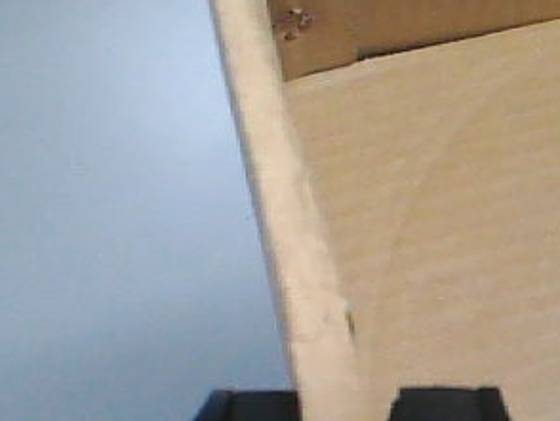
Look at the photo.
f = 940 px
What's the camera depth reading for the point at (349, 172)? About 304 millimetres
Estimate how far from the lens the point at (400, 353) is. About 277 millimetres
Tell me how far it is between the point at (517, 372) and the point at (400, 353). About 35 millimetres
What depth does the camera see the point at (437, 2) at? About 305 millimetres
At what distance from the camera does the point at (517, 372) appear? About 275 millimetres
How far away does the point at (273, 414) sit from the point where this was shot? About 103 millimetres
